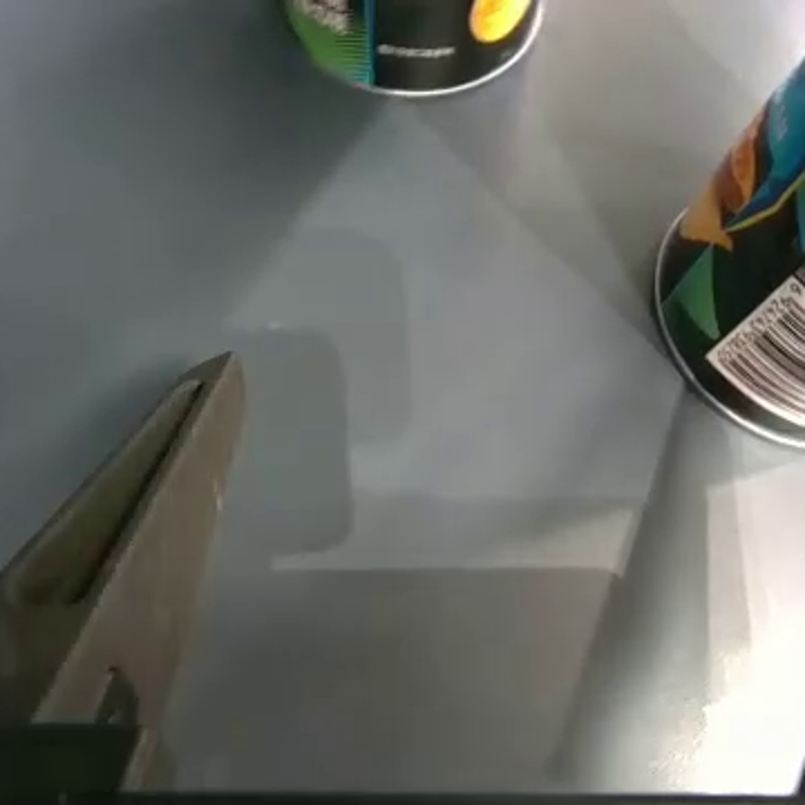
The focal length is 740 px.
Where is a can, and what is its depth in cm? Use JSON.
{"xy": [417, 48], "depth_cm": 15.7}
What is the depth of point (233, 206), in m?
0.160
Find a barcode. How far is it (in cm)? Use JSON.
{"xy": [794, 332], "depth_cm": 12.3}
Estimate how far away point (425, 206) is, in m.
0.165
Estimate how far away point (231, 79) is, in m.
0.170
